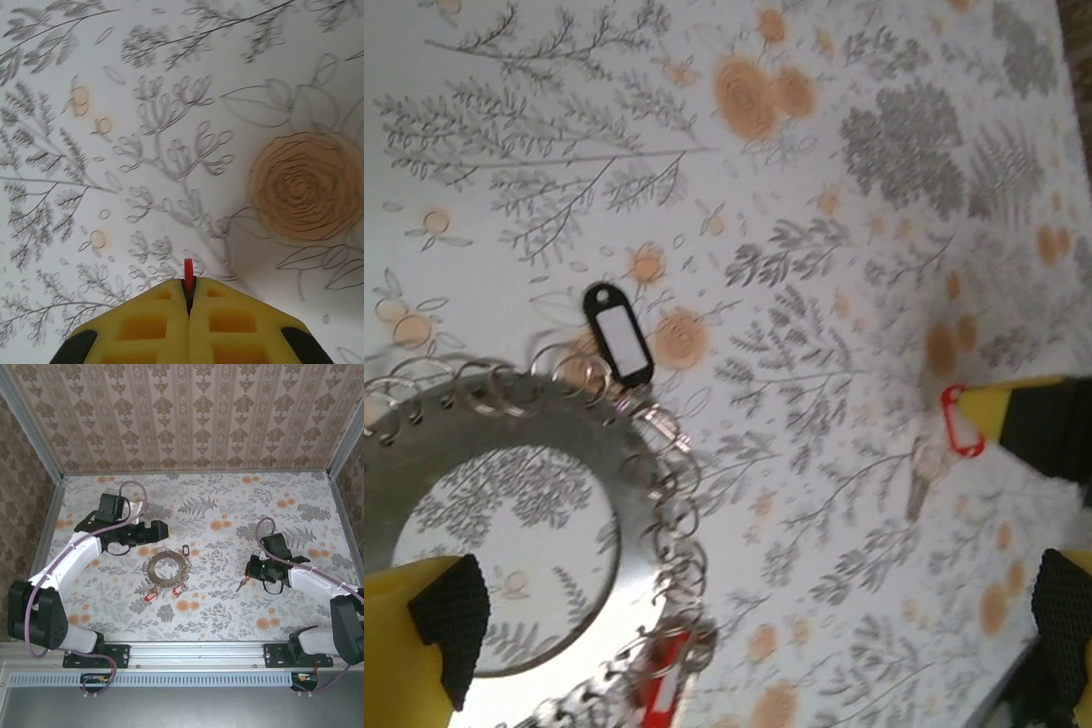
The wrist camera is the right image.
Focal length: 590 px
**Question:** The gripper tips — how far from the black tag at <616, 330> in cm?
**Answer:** about 18 centimeters

